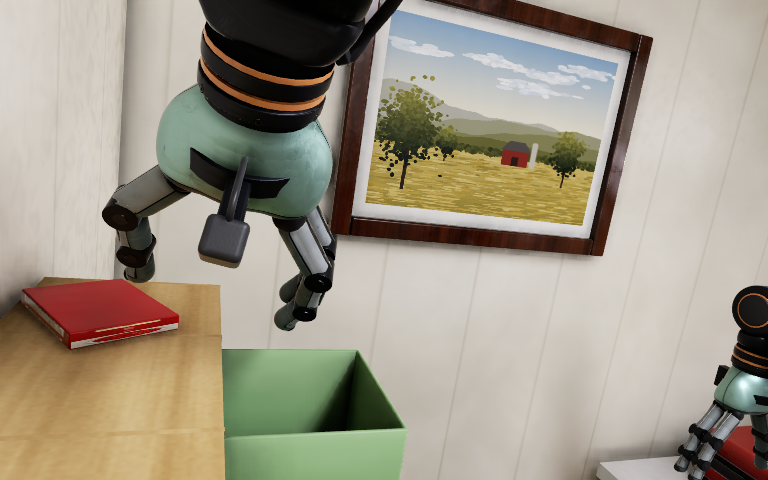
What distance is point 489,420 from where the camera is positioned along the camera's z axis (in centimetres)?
112.9

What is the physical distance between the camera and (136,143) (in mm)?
791

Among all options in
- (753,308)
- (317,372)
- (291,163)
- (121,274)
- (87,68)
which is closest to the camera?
(291,163)

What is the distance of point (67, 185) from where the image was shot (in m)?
0.514

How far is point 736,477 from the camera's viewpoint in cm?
105.9

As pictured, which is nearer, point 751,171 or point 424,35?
point 424,35

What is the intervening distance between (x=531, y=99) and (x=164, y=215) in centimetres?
69.2

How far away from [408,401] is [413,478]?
0.189 meters

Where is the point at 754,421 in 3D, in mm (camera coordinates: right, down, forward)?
(539, 264, 739)

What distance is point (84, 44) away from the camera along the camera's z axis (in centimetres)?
53.4

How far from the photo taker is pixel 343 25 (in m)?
0.208

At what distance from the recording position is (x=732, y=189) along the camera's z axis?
119.9cm

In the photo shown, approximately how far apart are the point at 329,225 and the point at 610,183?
1.939ft

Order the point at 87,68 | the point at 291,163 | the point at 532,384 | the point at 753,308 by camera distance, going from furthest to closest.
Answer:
the point at 532,384, the point at 753,308, the point at 87,68, the point at 291,163

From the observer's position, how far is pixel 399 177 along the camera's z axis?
0.921m

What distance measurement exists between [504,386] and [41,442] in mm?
1006

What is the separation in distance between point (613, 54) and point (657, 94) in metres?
0.155

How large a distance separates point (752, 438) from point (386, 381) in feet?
2.905

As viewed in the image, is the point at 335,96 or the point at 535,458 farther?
the point at 535,458

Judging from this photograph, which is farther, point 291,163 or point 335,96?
point 335,96

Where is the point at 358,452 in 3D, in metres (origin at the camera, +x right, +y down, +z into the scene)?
(-0.015, 0.127, 0.304)

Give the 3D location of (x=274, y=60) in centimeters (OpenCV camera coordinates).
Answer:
(-4.5, -7.4, 20.8)

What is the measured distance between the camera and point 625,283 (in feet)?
3.811
